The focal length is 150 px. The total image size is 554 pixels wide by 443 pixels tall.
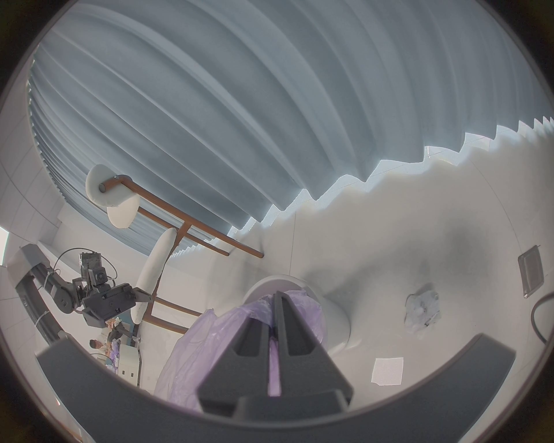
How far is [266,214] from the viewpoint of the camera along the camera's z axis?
849mm

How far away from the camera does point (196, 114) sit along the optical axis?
40.7 centimetres

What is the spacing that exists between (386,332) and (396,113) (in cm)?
61.0

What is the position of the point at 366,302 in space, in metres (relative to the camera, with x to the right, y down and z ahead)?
(0.250, 0.222, 0.346)

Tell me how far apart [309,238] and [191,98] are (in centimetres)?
68.2

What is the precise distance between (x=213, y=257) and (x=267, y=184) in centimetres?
76.5

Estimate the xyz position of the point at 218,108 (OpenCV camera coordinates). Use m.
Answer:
(-0.203, -0.401, 0.425)

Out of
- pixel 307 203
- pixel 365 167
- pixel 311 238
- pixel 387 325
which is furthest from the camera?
pixel 307 203

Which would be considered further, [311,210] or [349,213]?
[311,210]

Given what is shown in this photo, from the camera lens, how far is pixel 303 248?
0.597 metres

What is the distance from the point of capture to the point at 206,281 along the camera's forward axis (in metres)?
0.980

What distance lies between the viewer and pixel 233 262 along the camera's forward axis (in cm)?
87.4

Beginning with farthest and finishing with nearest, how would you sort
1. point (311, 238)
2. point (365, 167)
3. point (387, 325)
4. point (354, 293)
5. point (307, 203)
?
point (307, 203) → point (311, 238) → point (365, 167) → point (354, 293) → point (387, 325)

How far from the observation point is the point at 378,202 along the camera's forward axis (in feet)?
1.546

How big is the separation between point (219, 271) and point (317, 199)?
0.760 metres

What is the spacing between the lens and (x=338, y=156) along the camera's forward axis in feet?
1.707

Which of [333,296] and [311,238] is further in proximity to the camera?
[311,238]

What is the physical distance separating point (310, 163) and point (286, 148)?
4.53 inches

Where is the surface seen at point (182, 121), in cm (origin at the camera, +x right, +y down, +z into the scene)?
(-32.2, -34.6, 39.9)

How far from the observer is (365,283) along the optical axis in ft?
1.232

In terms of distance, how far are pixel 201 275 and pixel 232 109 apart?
1131 millimetres

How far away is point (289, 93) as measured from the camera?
14.71 inches
